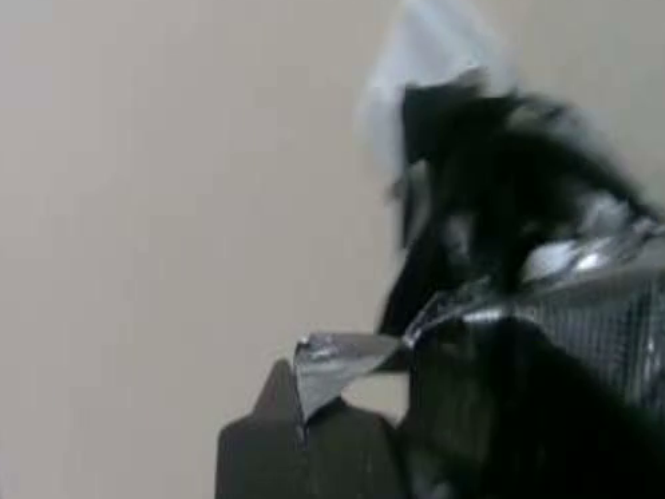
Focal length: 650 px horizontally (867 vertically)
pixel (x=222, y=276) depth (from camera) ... 0.296 metres
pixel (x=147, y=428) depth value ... 0.371 metres
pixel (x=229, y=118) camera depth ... 0.285 metres
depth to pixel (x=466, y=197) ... 0.156 metres
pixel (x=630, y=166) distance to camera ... 0.163 metres
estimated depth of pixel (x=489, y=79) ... 0.187 metres
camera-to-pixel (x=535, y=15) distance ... 0.180 metres
